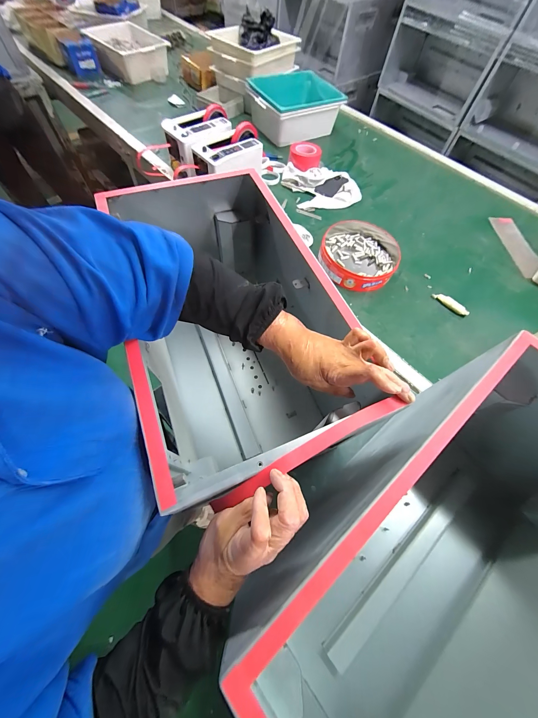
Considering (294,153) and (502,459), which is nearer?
(502,459)

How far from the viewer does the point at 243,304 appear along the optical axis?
318 millimetres

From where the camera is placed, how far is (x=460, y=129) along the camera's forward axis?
124.5 cm

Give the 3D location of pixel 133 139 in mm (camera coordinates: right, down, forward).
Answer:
(-538, -869, 1042)

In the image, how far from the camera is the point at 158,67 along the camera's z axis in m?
1.31

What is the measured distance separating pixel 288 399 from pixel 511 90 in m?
1.96

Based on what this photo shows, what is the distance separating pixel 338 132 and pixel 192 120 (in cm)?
69.0

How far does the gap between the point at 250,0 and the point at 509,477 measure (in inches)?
96.24

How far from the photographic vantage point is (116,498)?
0.25 meters

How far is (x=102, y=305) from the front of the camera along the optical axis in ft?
0.82

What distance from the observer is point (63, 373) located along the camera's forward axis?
0.23 meters

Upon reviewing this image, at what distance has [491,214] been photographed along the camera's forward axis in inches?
40.00

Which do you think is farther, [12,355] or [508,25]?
[508,25]

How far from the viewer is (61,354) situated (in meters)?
0.23

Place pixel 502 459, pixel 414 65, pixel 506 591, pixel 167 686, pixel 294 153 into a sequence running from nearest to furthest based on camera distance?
pixel 167 686 → pixel 506 591 → pixel 502 459 → pixel 294 153 → pixel 414 65

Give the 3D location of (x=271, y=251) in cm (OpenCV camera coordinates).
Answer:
(0.5, -24.6, 60.1)

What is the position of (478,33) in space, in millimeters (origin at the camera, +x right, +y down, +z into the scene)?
(865, -1343, 1084)

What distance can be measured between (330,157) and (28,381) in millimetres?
1349

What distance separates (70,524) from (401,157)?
1.60 meters

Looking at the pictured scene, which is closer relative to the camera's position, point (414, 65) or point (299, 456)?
point (299, 456)

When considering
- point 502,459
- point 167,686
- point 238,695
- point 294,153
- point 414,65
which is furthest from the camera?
point 414,65

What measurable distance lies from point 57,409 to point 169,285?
16.1cm

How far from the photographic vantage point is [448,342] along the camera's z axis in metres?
0.75
